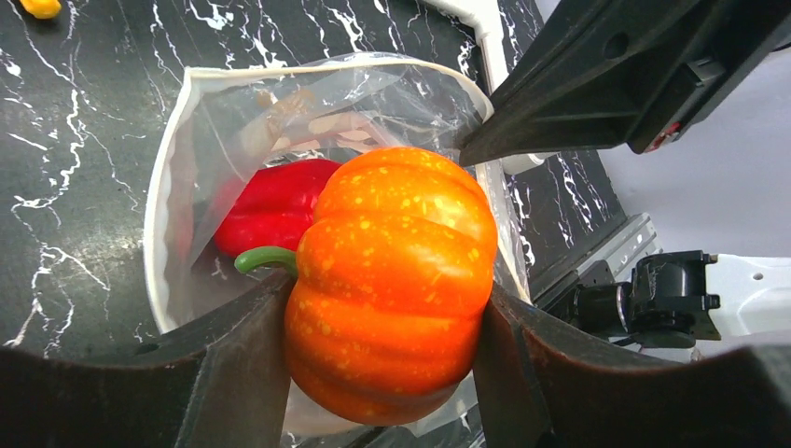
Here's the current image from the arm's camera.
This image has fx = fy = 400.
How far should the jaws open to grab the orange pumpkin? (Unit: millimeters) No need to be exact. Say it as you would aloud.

Forty-nine millimetres.

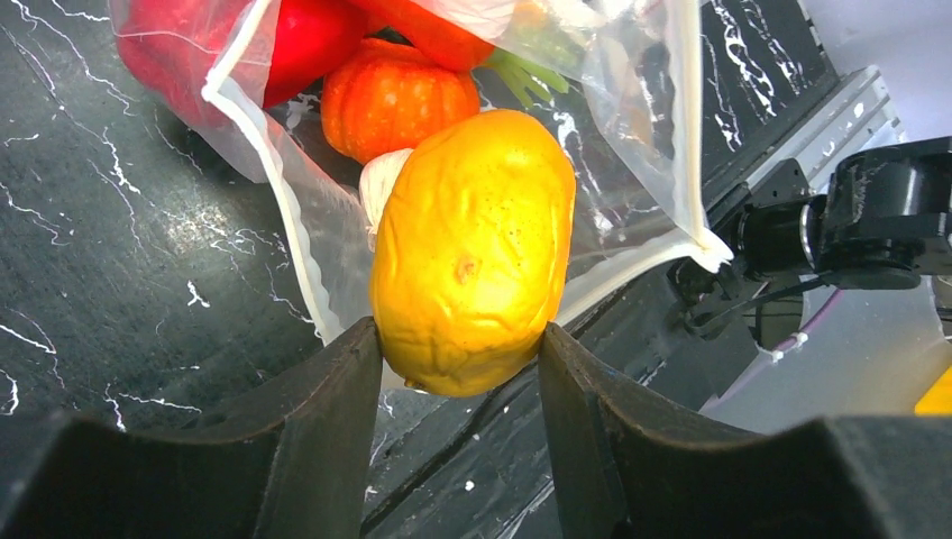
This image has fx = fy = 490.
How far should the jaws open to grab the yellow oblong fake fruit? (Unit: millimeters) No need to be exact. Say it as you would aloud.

Fifty-two millimetres.

